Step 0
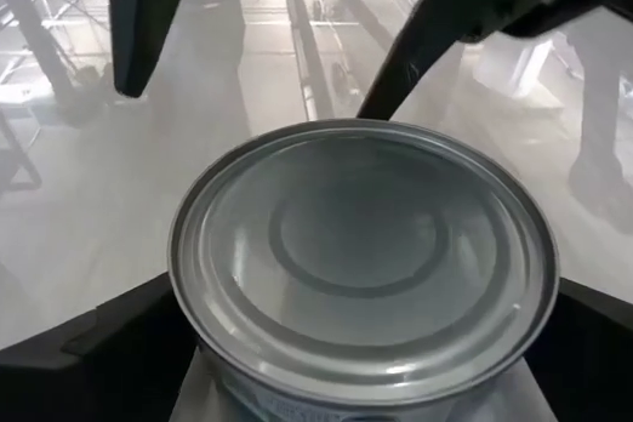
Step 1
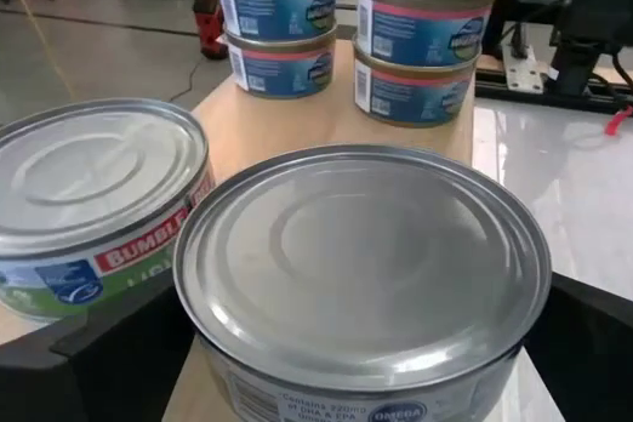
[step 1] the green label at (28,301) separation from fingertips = 4.2 inches.
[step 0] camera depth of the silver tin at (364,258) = 3.4 inches.
